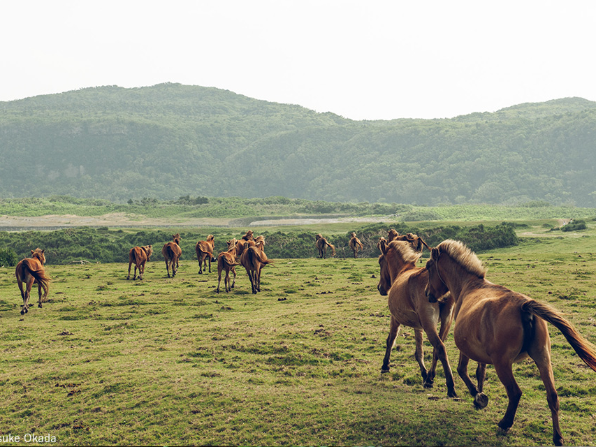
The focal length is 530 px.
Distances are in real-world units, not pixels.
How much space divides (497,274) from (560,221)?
4800 centimetres

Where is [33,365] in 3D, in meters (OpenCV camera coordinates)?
(-5.74, 3.09, 11.53)

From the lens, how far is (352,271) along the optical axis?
27.6m

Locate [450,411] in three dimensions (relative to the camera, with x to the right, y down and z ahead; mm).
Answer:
(2247, 2780, 7774)

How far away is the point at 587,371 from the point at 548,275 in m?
13.3

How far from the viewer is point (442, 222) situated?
2670 inches

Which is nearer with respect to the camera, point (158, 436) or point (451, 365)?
point (158, 436)

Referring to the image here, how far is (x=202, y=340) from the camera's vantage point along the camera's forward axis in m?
13.1

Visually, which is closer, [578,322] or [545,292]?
[578,322]

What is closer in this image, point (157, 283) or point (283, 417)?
point (283, 417)

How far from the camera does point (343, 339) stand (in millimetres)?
12505

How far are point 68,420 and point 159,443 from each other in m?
1.95

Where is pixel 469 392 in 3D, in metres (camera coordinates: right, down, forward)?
(2.72, 2.67, 8.34)

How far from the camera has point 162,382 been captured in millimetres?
9649

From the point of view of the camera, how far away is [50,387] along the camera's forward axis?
9795 millimetres

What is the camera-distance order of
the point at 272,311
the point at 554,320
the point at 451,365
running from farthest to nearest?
the point at 272,311, the point at 451,365, the point at 554,320

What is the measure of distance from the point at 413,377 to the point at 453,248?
8.51 ft

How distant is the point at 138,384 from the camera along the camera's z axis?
31.5ft

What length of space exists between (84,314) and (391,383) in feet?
38.7

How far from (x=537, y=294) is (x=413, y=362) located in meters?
8.56

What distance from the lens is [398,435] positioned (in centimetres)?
713

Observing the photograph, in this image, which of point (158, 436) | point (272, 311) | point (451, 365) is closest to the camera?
point (158, 436)

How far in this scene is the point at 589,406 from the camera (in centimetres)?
782
